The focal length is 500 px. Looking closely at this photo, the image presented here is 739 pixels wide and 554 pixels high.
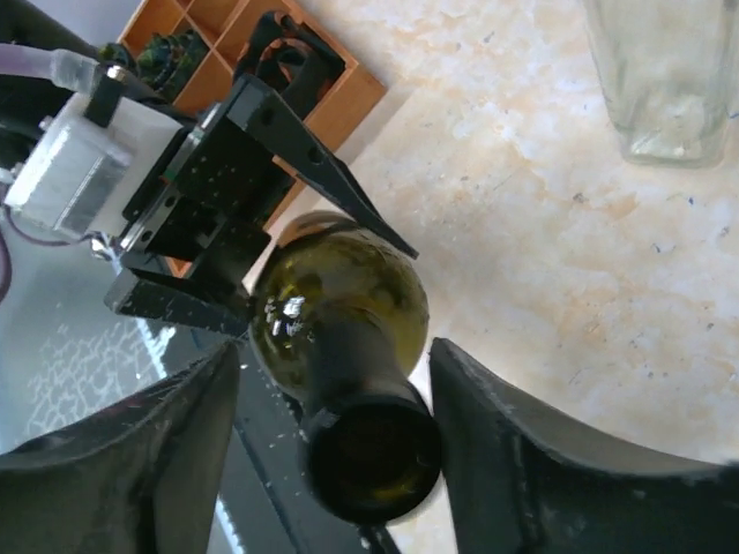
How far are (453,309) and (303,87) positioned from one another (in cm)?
21.5

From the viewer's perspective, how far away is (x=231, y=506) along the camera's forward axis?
1.479ft

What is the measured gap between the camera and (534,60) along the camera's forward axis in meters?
0.38

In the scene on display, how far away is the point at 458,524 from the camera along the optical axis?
4.30 inches

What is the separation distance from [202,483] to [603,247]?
11.94 inches

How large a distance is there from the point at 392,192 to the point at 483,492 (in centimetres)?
35.1

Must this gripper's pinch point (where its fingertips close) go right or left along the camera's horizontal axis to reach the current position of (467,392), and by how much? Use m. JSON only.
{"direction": "right", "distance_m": 0.030}

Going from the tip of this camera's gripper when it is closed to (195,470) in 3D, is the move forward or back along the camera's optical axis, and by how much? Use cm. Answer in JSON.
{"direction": "back", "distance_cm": 5.0}

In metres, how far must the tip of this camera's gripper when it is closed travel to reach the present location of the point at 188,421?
0.06

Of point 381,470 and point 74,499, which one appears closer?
point 74,499

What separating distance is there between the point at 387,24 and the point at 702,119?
0.892 feet

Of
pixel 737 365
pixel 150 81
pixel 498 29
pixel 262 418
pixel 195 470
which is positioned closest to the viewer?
pixel 195 470

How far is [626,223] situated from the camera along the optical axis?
328 mm

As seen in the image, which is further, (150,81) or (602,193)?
(150,81)

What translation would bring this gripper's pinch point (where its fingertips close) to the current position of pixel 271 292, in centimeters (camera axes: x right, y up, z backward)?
(-2.8, 1.5, -4.6)

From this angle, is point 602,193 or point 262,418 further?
point 262,418

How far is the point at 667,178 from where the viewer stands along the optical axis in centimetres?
32.0

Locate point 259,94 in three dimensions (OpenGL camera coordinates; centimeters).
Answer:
(-4.6, 7.6, -20.6)

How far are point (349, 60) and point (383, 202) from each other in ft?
0.39

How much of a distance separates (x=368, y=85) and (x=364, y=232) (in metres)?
0.26

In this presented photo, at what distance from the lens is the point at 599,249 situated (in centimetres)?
33.4

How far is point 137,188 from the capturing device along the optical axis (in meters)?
0.21

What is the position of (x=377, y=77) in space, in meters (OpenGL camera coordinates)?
(0.006, 0.180, -0.453)

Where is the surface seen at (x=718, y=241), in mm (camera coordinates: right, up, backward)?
(206, 21, -302)

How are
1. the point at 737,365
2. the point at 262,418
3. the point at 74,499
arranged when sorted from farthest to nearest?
the point at 262,418, the point at 737,365, the point at 74,499

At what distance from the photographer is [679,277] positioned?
0.31 meters

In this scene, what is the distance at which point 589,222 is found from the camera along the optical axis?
0.34 m
